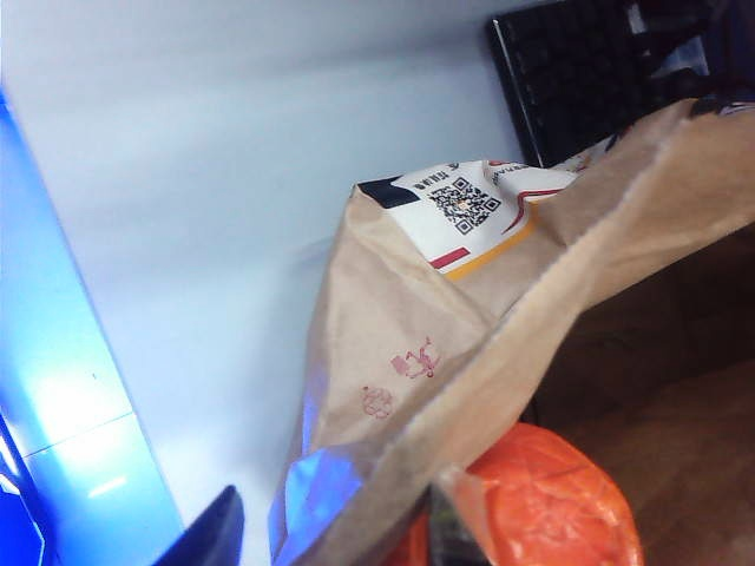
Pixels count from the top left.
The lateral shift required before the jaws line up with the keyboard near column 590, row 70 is 0.157 meters to the right.
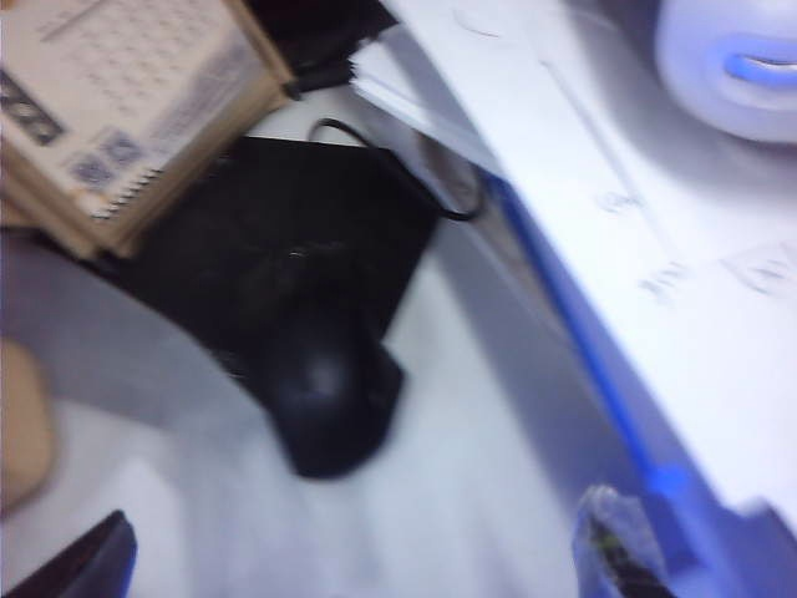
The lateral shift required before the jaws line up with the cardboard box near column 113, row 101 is 0.164 meters to the left.
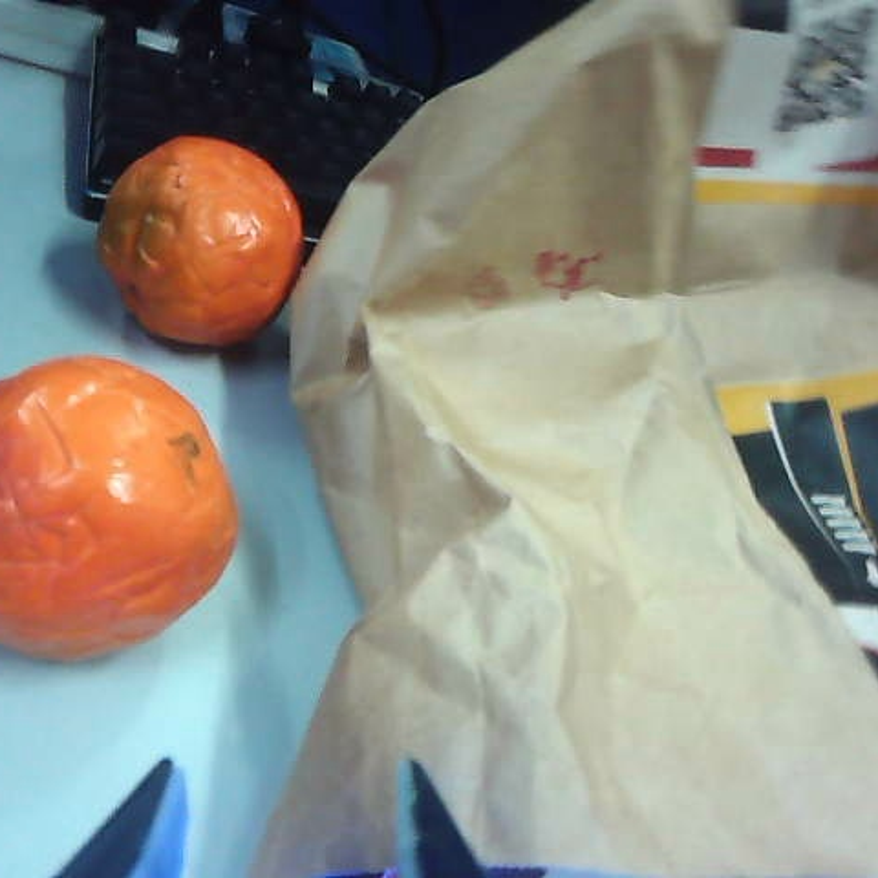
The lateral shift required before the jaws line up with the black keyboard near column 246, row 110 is 0.056 meters to the left.
